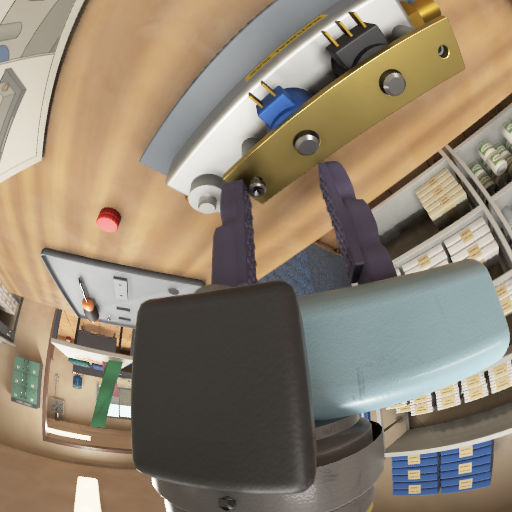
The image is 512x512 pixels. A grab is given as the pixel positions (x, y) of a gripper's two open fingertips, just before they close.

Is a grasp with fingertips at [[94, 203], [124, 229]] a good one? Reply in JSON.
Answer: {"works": true}

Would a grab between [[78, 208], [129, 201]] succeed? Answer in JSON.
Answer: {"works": false, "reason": "slips"}

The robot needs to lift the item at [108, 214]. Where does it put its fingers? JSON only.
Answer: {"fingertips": [[90, 209], [128, 224]]}

